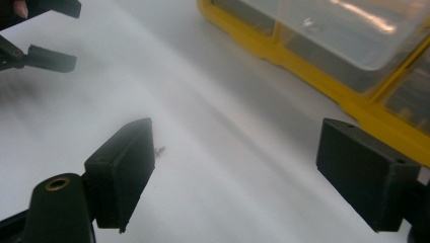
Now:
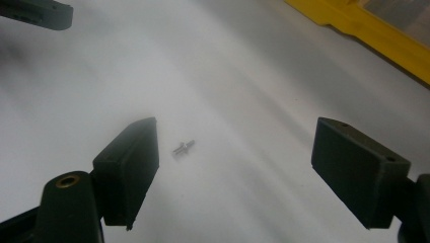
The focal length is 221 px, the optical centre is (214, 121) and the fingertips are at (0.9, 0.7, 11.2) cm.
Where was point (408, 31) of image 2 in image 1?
[310, 60]
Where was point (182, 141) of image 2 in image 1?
[156, 147]
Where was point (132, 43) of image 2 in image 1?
[120, 78]
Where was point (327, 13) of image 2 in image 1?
[261, 50]
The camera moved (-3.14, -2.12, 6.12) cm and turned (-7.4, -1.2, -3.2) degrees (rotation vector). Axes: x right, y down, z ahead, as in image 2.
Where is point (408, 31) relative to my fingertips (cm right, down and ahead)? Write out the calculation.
Same point in image 1: (310, 60)
Lens distortion: small
Corrected for the turn = (310, 60) rotated by (7.4, 1.2, 3.2) degrees = (324, 33)
Disparity in x = 324 - 408 = -84 px
Pixels from centre = 324 - 214 = 110 px
Depth = (focal length · move right - pixels from centre · move ahead) / disparity = (221 · (-3.14) - 110 · 6.12) / (-84) = (-693.94 - 673.2) / (-84) = -1367.14 / (-84) = 16.3 cm
Right of the camera = (x - centre x) · depth / focal length = (408 - 214) · 16.3 / 221 = 14.3 cm
Down from the camera = (y - centre y) · depth / focal length = (31 - 121) · 16.3 / 221 = -6.6 cm
From the fingertips = (right, down, depth) - fingertips = (14.3, -6.6, 16.3) - (0.9, 0.7, 11.2) = (13.4, -7.3, 5.1) cm
Between the fingers? no
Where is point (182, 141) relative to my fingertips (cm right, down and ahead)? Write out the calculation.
Same point in image 1: (156, 147)
Lens distortion: small
Corrected for the turn = (156, 147) rotated by (7.4, 1.2, 3.2) degrees = (161, 115)
Disparity in y = 115 - 141 = -26 px
Pixels from centre = 115 - 121 = -6 px
Depth = (focal length · move down - pixels from centre · move ahead) / disparity = (221 · (-2.12) - (-6) · 6.12) / (-26) = (-468.52 - (-36.72)) / (-26) = -431.8 / (-26) = 16.6 cm
Right of the camera = (x - centre x) · depth / focal length = (182 - 214) · 16.6 / 221 = -2.4 cm
Down from the camera = (y - centre y) · depth / focal length = (141 - 121) · 16.6 / 221 = 1.5 cm
From the fingertips = (right, down, depth) - fingertips = (-2.4, 1.5, 16.6) - (0.9, 0.7, 11.2) = (-3.3, 0.8, 5.4) cm
Between the fingers? no
